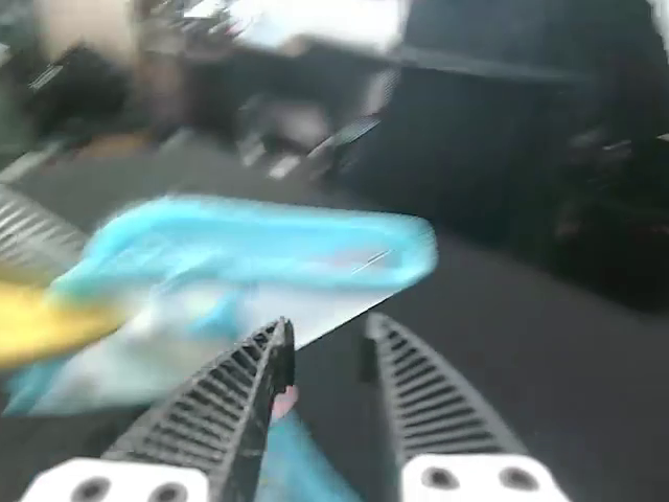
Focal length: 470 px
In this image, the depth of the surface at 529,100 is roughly 64.6cm.
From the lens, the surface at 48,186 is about 59.4cm away.
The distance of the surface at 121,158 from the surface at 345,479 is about 57.0cm.
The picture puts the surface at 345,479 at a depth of 28.2cm.
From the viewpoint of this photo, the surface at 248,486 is 9.3cm away.
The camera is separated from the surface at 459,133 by 70.4cm.
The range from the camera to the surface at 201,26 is 205.2cm.
